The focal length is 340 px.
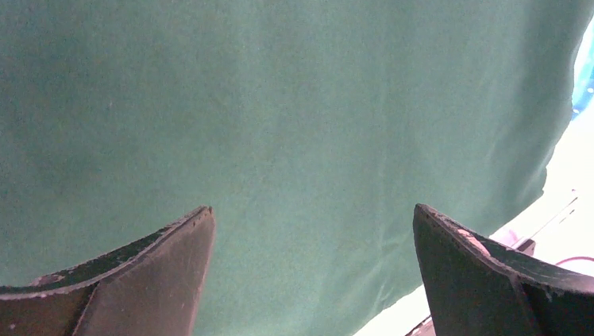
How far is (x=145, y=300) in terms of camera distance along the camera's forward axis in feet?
0.298

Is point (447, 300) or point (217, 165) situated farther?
point (217, 165)

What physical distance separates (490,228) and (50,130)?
0.475m

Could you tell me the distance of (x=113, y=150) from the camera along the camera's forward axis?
6.67 inches

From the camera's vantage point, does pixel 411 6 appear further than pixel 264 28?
Yes

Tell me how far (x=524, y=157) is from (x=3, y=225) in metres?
0.508

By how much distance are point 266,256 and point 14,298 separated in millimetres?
192

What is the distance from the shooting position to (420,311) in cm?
40.6

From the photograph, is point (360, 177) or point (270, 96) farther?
point (360, 177)

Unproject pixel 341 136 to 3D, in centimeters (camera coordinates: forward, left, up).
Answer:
(24.6, -3.2, 2.3)

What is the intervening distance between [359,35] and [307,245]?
0.155 m

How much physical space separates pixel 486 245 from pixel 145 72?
0.160 m

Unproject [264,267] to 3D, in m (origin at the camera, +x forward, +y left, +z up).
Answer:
(0.241, 0.022, -0.069)

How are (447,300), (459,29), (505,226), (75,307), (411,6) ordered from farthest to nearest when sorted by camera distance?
(505,226) → (459,29) → (411,6) → (447,300) → (75,307)

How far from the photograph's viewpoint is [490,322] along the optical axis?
80 mm

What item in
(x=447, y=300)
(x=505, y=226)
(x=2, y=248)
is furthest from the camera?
(x=505, y=226)

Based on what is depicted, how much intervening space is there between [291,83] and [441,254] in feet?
0.456

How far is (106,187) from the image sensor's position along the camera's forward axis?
0.565ft

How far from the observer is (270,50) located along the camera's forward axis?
198 mm

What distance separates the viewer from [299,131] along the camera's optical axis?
226 millimetres

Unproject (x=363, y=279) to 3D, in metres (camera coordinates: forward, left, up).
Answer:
(0.311, -0.061, -0.102)

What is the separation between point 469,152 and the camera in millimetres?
354

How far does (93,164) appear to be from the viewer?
0.166 meters
